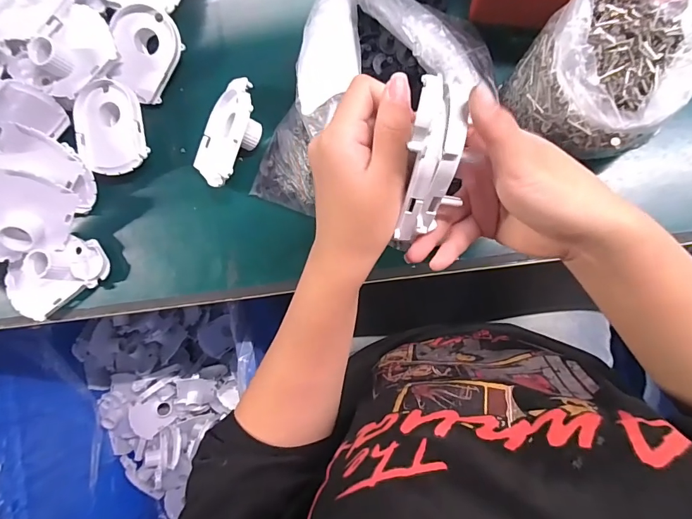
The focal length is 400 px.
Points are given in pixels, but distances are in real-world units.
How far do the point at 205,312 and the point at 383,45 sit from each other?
1.948ft

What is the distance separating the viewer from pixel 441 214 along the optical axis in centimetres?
26.7

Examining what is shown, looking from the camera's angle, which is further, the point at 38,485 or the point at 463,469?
the point at 38,485

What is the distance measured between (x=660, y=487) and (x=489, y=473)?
7.0cm

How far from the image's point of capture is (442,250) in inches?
10.04

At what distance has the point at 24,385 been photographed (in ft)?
2.00

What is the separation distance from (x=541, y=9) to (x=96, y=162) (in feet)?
1.34

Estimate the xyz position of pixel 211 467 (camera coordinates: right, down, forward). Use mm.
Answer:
(-98, 151, 292)

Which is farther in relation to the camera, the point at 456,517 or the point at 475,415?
the point at 475,415

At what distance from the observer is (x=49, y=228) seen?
1.230ft

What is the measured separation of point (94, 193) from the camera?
15.53 inches

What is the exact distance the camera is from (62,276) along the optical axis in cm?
38.7

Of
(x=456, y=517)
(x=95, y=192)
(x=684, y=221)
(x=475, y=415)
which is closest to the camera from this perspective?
(x=456, y=517)

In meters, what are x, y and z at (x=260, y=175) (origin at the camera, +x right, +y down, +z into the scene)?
(-0.080, -0.079, 0.377)

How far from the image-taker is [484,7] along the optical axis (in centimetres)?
31.5

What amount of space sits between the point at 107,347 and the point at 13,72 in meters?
0.51

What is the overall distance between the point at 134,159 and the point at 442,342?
0.35 m

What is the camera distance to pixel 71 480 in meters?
0.64

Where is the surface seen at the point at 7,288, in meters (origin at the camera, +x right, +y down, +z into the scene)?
(-0.333, 0.029, 0.395)

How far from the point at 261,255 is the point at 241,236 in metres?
0.03

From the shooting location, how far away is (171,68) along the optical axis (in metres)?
0.39

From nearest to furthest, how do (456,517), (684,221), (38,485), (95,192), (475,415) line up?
(456,517) → (475,415) → (684,221) → (95,192) → (38,485)
